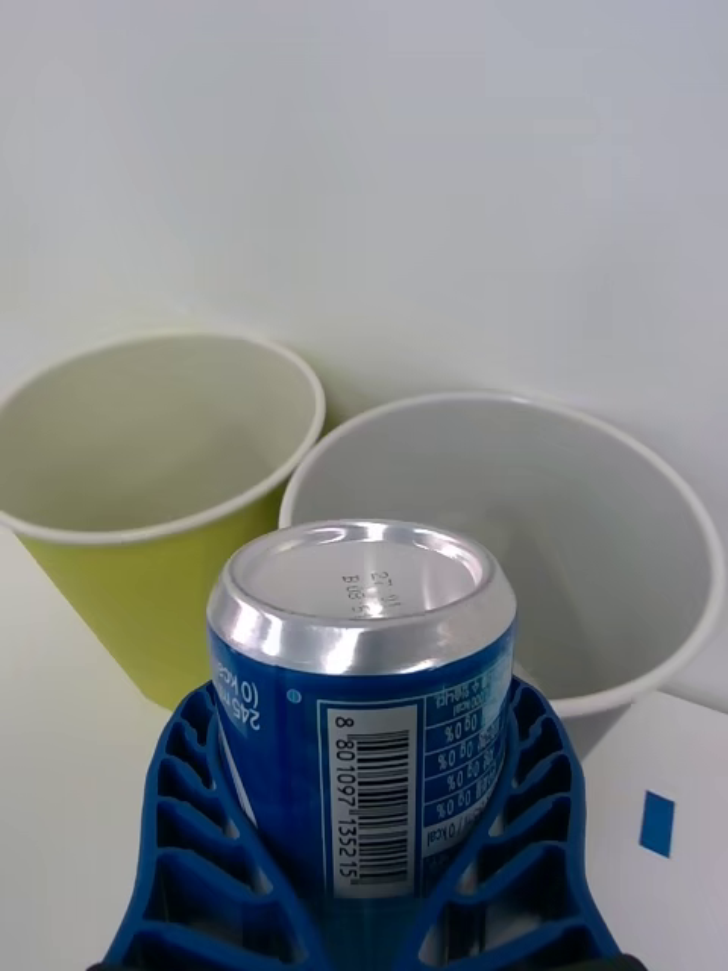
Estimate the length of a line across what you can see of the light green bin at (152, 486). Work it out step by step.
Real span ≈ 19.6 cm
Edges: (73, 606), (200, 334)
Span in the image = √((200 − 73)² + (606 − 334)²) = 300 px
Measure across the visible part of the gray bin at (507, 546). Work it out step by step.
Real span ≈ 20.0 cm
Edges: (359, 415), (700, 648)
Span in the image = √((700 − 359)² + (648 − 415)²) = 413 px
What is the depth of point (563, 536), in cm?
37.2
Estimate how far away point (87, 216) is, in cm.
40.7
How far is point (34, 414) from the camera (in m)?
0.367
